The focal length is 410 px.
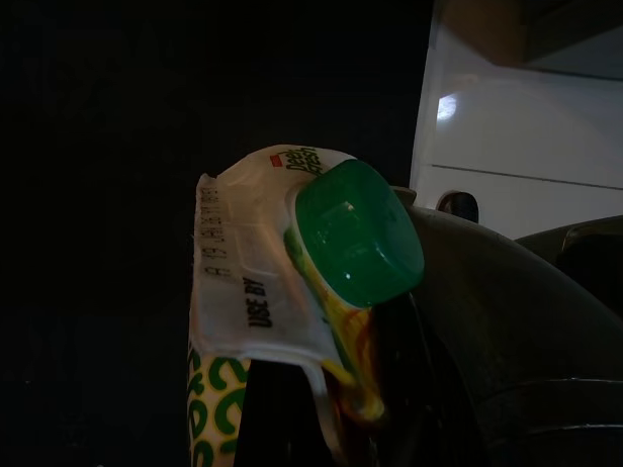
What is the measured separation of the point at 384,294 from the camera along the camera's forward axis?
71 millimetres

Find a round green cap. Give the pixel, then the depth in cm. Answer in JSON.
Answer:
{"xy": [356, 237], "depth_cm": 6.7}

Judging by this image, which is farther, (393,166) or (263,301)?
(393,166)

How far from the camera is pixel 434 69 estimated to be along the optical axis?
563 millimetres

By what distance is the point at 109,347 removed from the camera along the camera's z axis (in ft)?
1.51

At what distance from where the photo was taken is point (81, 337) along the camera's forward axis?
456 millimetres

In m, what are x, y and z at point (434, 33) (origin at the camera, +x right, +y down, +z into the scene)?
(0.162, -0.264, 0.539)

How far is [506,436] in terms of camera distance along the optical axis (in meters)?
0.07

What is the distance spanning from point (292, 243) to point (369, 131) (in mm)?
469

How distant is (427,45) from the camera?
0.52 meters

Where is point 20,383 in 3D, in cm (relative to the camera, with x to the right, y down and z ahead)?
(-31.5, 16.3, 45.0)

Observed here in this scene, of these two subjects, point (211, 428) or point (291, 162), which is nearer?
point (211, 428)

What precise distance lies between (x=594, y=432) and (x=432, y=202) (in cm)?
54.1

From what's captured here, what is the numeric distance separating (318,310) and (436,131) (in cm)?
55.8

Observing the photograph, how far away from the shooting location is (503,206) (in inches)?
23.78

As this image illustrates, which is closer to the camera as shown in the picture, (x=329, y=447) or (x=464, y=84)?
(x=329, y=447)

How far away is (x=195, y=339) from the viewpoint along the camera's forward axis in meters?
0.06
